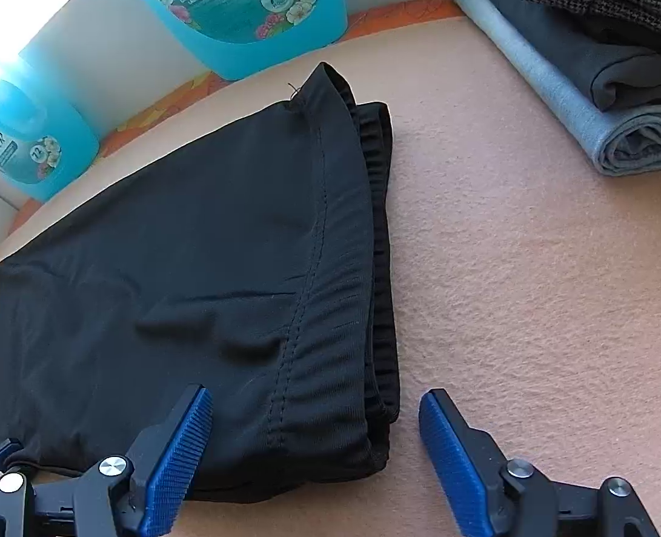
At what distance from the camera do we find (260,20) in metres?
0.26

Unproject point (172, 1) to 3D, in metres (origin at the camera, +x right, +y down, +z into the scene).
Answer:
(-0.128, -0.232, 0.238)

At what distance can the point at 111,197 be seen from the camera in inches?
10.11

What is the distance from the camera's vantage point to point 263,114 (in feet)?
0.66

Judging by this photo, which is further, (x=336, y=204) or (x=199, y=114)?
(x=199, y=114)

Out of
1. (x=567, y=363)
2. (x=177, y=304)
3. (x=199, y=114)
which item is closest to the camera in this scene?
(x=567, y=363)

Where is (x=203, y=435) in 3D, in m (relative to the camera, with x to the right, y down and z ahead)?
(-0.040, 0.052, 0.105)

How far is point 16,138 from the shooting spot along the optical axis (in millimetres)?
317

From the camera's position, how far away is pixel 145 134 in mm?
340

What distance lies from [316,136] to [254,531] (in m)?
0.17

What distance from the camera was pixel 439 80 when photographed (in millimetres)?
209

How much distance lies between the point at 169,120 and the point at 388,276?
299 mm

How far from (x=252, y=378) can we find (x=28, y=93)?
445 millimetres

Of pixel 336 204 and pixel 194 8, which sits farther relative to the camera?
pixel 194 8

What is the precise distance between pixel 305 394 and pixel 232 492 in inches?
1.98

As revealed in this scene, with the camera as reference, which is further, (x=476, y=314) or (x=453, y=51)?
(x=453, y=51)

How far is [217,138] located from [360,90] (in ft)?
0.32

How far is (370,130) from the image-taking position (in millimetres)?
171

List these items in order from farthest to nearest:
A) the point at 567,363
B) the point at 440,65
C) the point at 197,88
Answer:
1. the point at 197,88
2. the point at 440,65
3. the point at 567,363

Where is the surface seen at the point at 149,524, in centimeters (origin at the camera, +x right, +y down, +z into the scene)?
(-3.6, 5.1, 5.5)

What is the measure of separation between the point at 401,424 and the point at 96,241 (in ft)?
0.83

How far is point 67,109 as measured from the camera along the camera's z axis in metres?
0.35

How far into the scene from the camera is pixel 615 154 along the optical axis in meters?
0.12
